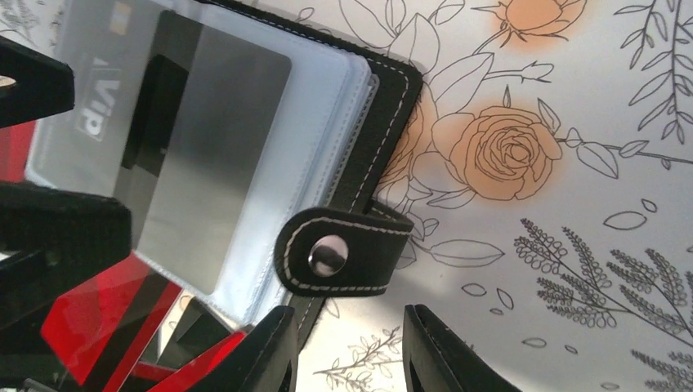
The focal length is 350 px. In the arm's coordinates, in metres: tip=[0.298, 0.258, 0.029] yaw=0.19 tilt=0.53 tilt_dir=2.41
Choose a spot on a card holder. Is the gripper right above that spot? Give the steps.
Card holder: at (232, 126)
Spot straight below the gripper: (376, 301)
Gap right in the picture ≈ -0.044 m
Gap up in the picture ≈ 0.057 m
Picture right, in the arm's axes = (cos(yaw), sin(yaw)) = (cos(0.19), sin(0.19)) = (0.982, 0.189)
Picture up, in the arm's axes = (-sin(yaw), cos(yaw)) = (-0.189, 0.982)
Move = gap right * picture right + gap up * picture up = -0.044 * (0.982, 0.189) + 0.057 * (-0.189, 0.982) = (-0.054, 0.048) m
Target = tip + move = (0.298, 0.258) + (-0.054, 0.048) = (0.244, 0.306) m
Length of the move = sqrt((-0.054)^2 + 0.048^2) = 0.072 m
Lined up (within 0.02 m)? 0.072 >= 0.02, so no
